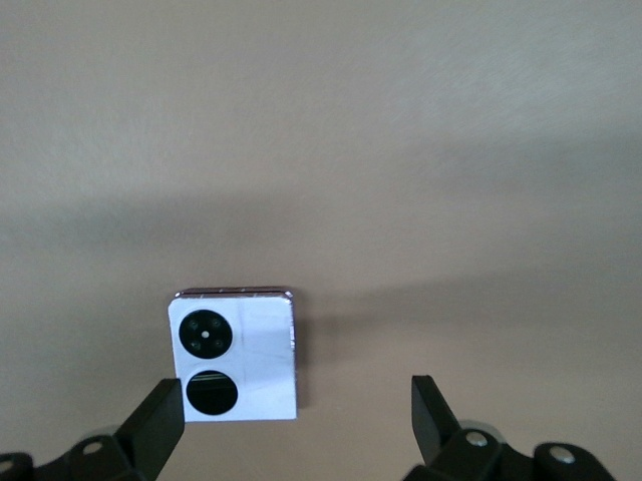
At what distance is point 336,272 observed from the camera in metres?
0.236

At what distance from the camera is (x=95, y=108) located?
0.217 meters

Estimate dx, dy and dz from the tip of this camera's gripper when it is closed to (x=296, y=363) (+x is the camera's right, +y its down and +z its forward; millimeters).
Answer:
(-6, 18, 84)

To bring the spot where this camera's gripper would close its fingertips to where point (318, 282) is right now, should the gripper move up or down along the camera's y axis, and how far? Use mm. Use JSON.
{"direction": "up", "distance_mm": 35}

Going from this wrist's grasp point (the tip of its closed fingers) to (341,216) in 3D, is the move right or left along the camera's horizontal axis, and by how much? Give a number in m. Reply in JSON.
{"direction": "right", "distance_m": 0.021}

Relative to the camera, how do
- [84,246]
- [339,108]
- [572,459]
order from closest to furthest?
[572,459]
[339,108]
[84,246]

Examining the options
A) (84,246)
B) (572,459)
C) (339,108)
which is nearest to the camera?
(572,459)

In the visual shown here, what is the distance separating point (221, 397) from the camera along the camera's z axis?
23.5 centimetres

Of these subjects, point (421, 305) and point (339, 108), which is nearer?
point (339, 108)

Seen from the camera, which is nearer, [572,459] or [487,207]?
[572,459]

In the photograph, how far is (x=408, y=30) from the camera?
0.673 feet

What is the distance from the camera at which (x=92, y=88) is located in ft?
0.700

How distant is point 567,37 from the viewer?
20.6 cm

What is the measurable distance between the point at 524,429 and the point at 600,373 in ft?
0.199

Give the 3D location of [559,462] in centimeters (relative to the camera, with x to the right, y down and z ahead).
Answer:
(5.6, 5.3, 9.2)

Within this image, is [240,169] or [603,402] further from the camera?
[603,402]

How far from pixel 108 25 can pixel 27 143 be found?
8.3 centimetres

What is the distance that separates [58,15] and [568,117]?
0.283m

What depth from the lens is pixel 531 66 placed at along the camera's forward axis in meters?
0.209

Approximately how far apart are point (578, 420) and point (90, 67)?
0.367 m

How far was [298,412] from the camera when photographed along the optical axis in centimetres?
25.5

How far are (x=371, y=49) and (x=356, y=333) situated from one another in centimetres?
16.5

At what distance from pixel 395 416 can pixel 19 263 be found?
257 mm

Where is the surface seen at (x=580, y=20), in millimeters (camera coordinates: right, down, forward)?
(136, -117, 204)

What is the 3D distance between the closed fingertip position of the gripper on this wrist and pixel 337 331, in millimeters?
83

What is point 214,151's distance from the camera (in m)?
0.221

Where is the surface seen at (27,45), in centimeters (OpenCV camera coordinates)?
(-16.1, -10.7, 20.9)
